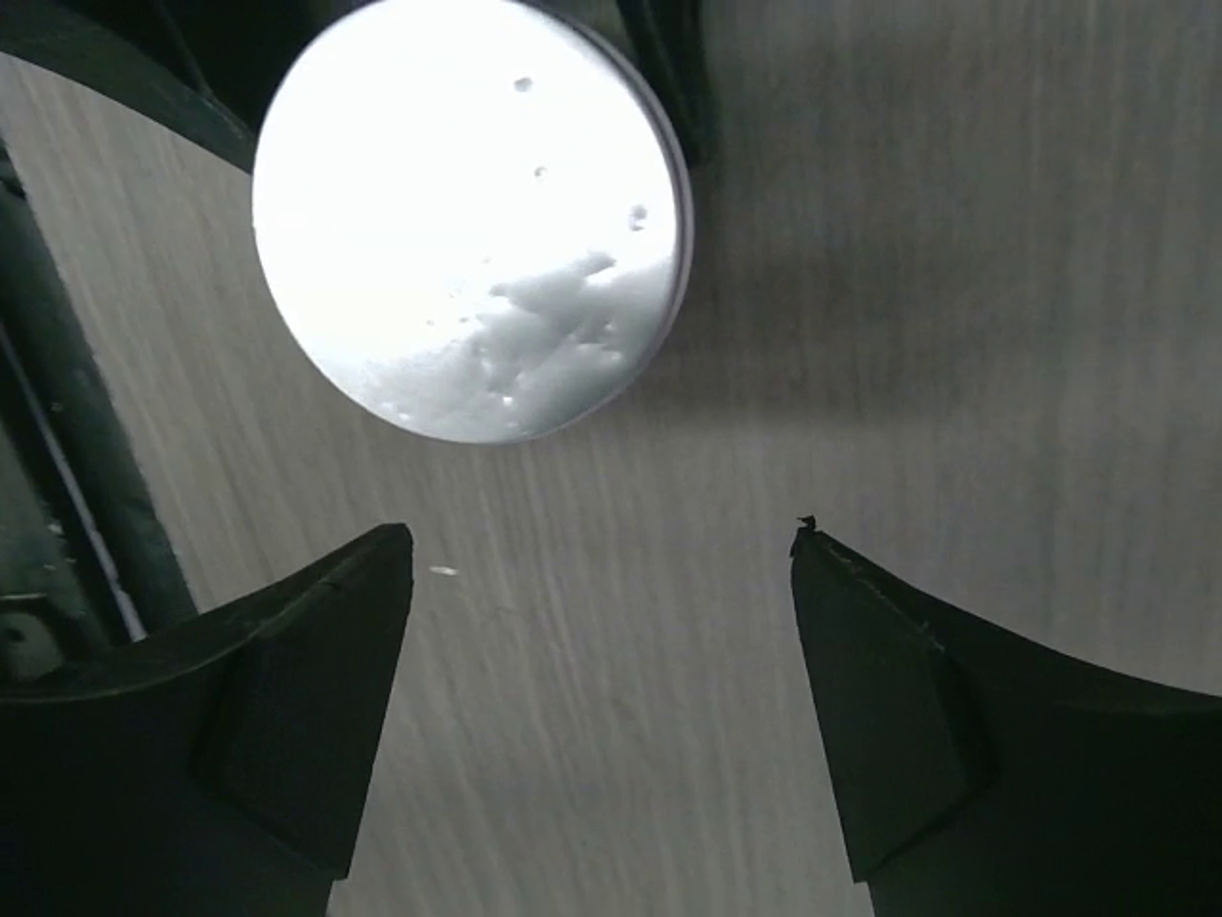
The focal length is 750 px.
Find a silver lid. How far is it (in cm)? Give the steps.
Location: (472, 199)
Edge pixels: (254, 221), (690, 221)
Span in the image = 690 - 254 = 436 px
True span ≈ 8.1 cm
Depth = focal length * true span / span in the image = 750 * 8.1 / 436 = 13.9 cm
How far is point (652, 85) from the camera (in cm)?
15.7
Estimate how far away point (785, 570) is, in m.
0.23
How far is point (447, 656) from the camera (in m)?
0.26
